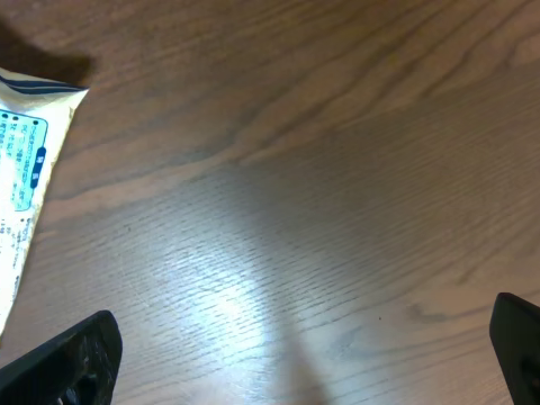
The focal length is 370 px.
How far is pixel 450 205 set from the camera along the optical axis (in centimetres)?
30.1

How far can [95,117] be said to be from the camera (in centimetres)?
24.8

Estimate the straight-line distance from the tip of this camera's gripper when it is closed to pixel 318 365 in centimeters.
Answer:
27.3

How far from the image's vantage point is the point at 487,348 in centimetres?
35.9

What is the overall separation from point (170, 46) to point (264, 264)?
0.173 metres

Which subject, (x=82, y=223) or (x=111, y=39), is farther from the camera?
(x=82, y=223)

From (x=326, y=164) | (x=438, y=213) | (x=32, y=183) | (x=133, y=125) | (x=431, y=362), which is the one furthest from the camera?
(x=431, y=362)

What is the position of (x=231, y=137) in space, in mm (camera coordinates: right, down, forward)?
(-27, -46, 262)

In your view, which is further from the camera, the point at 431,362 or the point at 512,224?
the point at 431,362

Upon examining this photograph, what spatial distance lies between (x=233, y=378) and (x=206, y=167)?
0.639ft

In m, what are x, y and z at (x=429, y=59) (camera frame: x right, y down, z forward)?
(0.117, -0.106, 0.259)

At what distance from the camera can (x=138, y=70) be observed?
0.792 feet

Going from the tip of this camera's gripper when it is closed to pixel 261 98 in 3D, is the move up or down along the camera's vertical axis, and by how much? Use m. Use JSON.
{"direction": "up", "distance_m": 0.107}

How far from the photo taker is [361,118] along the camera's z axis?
10.55 inches

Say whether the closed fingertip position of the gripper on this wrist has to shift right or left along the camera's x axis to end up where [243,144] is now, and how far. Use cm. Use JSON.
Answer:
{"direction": "left", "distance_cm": 2.5}

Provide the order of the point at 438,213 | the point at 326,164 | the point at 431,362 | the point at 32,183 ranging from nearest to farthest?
the point at 32,183
the point at 326,164
the point at 438,213
the point at 431,362

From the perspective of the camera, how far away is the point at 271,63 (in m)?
0.249

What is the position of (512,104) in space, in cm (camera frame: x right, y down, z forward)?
(19.5, -7.9, 27.8)

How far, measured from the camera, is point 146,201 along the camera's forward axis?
0.270 meters

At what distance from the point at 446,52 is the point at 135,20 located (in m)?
0.215

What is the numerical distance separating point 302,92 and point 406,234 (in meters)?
0.149

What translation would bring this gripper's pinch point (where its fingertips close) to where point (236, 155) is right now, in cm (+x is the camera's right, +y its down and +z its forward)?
(-3.0, -6.8, 17.2)

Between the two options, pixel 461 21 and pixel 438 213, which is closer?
pixel 461 21

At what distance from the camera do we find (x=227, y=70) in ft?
0.811

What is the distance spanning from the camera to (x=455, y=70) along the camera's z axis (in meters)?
0.264

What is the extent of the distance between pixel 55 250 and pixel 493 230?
1.175 feet

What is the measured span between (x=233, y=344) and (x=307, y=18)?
26.4cm
